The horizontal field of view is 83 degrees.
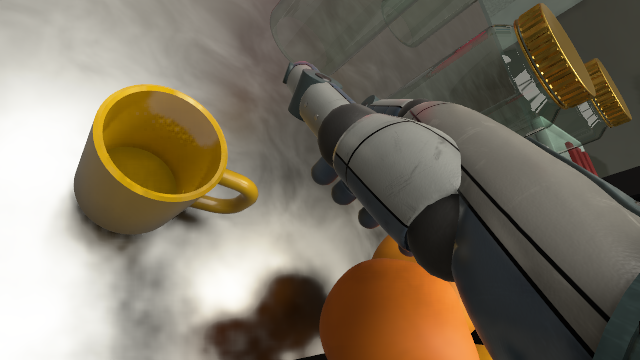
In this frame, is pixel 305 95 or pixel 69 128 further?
pixel 69 128

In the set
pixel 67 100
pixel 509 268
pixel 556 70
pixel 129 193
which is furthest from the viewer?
pixel 556 70

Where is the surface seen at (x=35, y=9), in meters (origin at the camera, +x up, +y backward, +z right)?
(0.119, -0.251, -0.198)

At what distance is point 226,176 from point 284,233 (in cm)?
11.1

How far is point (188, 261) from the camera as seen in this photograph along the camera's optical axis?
0.25m

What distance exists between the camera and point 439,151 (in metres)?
0.09

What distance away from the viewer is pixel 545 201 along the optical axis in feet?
0.21

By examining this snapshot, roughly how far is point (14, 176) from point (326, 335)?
7.87 inches

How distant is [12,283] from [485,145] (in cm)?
23.6

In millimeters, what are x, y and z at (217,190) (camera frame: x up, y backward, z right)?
(-8, -289, -82)

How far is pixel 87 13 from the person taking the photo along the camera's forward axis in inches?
10.80

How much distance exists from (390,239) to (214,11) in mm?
284

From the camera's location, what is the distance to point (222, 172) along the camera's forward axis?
0.21 m

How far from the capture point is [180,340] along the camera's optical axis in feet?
0.76

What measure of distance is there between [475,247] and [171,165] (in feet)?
0.78

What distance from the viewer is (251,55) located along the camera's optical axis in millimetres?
374

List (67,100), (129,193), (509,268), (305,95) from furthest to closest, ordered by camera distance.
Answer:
(67,100) → (129,193) → (305,95) → (509,268)

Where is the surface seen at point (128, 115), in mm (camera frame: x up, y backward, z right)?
(38, -213, -113)

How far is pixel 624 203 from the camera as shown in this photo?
0.06 m

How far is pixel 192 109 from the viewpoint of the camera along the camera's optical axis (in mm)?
217

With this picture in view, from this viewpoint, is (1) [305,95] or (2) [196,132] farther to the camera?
(2) [196,132]

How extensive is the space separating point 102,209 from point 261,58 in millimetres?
238

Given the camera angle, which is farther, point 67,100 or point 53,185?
point 67,100
